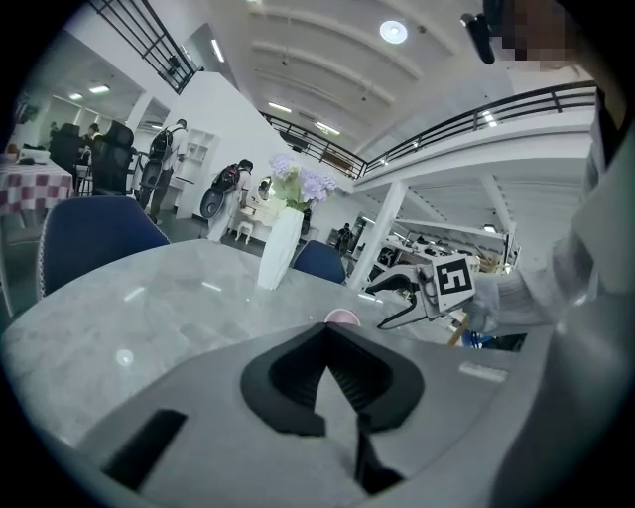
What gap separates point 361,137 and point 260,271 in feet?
27.033

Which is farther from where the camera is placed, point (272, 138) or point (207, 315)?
point (272, 138)

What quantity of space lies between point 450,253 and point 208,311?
7.103ft

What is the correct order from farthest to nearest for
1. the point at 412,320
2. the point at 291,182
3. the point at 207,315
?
the point at 291,182 > the point at 412,320 > the point at 207,315

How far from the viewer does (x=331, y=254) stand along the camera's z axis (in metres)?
1.217

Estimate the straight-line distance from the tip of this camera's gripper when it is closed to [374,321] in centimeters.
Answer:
39.9

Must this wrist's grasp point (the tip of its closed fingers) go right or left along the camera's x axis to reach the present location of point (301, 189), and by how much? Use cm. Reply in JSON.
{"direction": "left", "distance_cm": 5.1}

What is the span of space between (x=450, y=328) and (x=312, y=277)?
8.582ft

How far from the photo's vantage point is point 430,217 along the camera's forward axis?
3650 millimetres

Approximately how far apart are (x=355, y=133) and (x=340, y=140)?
0.819 m

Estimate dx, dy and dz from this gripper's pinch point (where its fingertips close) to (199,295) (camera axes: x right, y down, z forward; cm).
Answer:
(-23.7, 3.0, 11.8)

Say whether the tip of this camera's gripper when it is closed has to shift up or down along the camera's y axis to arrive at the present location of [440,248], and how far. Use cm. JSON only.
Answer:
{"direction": "up", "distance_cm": 7.7}

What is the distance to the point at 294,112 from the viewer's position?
571.4 centimetres

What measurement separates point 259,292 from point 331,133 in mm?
8462

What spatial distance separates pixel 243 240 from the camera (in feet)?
9.615

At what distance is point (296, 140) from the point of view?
4216mm

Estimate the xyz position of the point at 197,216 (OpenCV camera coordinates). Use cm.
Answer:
(-288.3, -77.9, 283.3)

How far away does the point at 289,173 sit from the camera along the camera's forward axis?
27.8 centimetres

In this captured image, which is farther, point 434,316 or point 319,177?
point 319,177

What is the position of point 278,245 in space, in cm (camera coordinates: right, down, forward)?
(-10.3, -1.1, 33.8)

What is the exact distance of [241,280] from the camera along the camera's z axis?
1.139ft

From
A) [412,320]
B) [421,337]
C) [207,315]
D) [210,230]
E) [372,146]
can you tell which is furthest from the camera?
[372,146]

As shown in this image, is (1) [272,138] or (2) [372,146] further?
(2) [372,146]

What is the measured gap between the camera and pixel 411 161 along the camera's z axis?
7.223ft

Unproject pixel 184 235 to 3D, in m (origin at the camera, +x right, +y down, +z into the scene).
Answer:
(-2.213, -0.236, 1.882)

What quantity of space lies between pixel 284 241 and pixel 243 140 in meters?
3.655

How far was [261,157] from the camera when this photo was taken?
278.7 centimetres
